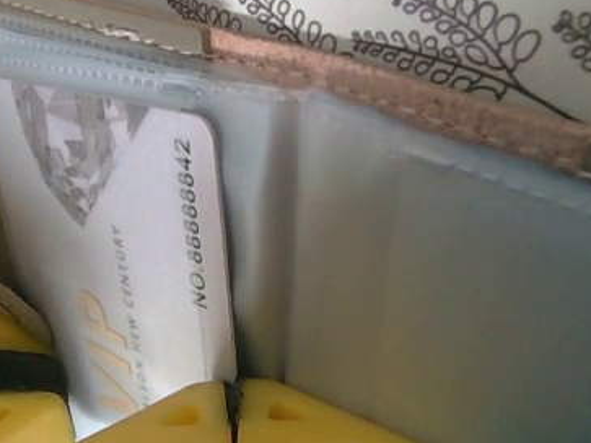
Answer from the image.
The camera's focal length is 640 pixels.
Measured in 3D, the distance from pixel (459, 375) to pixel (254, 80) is 0.039 m.
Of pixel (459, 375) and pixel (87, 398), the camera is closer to pixel (459, 375).
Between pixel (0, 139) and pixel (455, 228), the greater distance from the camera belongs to pixel (0, 139).
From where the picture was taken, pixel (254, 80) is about 0.072 m away.
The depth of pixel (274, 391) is 0.087 m.
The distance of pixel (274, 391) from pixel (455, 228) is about 0.037 m.
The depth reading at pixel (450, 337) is 0.070 m.
